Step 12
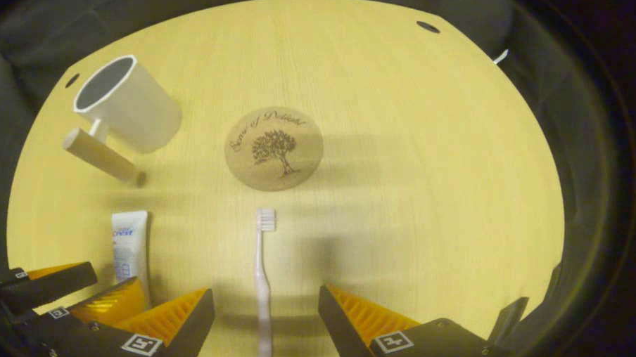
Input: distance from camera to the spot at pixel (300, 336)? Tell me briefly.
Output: 16 cm, roughly.
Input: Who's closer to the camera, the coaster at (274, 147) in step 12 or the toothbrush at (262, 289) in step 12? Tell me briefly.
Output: Going with the toothbrush.
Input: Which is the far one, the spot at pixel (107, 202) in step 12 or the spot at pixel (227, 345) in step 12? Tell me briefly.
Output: Farther: the spot at pixel (107, 202) in step 12
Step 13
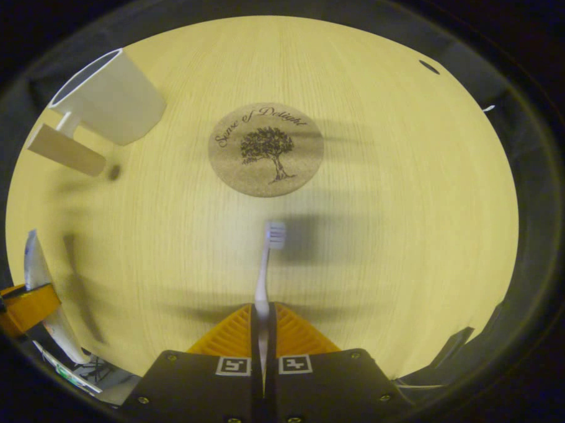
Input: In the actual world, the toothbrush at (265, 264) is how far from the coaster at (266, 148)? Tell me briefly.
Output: Around 10 cm, point to point.
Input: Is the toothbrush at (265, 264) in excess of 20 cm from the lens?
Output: No.
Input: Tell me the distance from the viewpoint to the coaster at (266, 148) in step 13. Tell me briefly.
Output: Looks like 16 cm.
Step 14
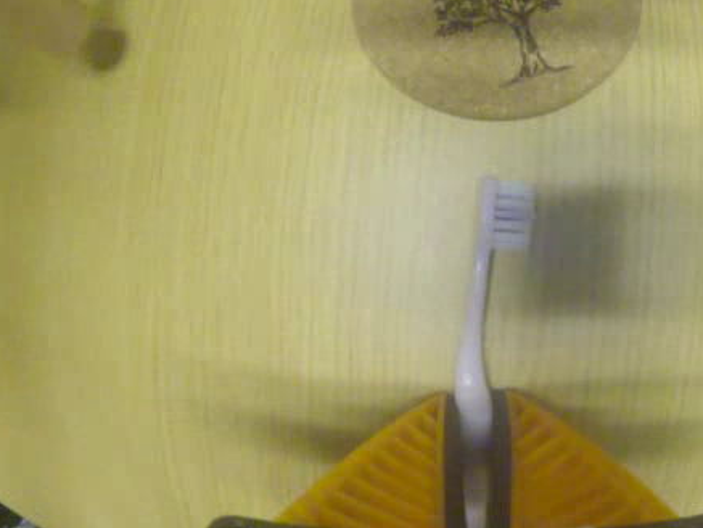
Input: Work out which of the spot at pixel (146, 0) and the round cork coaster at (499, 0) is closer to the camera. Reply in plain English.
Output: The round cork coaster at (499, 0), by the look of it.
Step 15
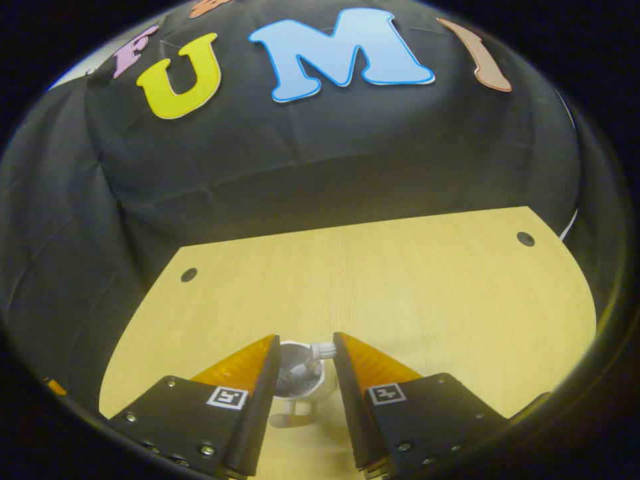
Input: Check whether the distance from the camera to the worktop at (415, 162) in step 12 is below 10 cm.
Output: No.
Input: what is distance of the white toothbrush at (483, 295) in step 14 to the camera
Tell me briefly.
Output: It's 15 cm away.
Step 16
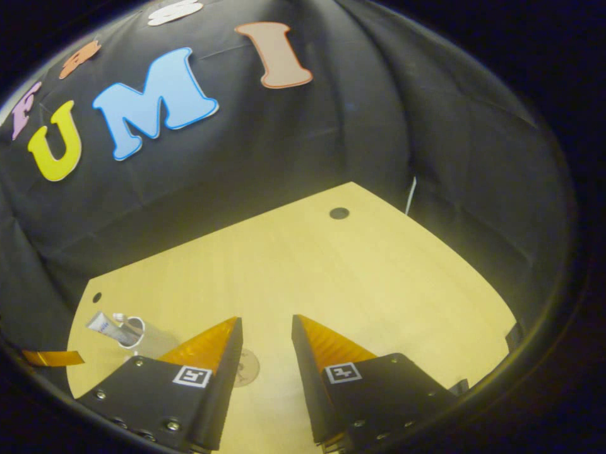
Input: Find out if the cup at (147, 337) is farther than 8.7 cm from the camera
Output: Yes.
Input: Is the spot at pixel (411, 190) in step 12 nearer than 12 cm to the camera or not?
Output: No.
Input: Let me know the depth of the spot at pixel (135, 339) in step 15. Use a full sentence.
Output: The spot at pixel (135, 339) in step 15 sits about 33 cm away.
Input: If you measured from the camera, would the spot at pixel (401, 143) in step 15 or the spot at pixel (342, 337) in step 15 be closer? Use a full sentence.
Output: It looks like the spot at pixel (342, 337) in step 15 is nearer.
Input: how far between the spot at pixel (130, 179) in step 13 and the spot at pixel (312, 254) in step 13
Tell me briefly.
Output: It comes to 19 cm.
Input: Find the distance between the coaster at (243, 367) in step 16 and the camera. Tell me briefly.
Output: 26 cm or so.
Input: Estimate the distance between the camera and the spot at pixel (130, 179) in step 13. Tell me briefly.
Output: Close to 15 cm.
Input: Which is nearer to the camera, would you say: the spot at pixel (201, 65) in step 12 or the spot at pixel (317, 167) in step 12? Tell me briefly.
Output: Closer: the spot at pixel (317, 167) in step 12
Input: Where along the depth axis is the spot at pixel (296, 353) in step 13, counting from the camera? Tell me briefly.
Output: Depth: 7 cm.
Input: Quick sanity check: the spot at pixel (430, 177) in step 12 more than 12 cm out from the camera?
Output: Yes.
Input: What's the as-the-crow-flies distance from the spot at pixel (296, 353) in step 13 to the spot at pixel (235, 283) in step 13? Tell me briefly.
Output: Around 9 cm, point to point.
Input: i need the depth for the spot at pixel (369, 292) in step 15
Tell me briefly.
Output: It's roughly 37 cm from the lens.
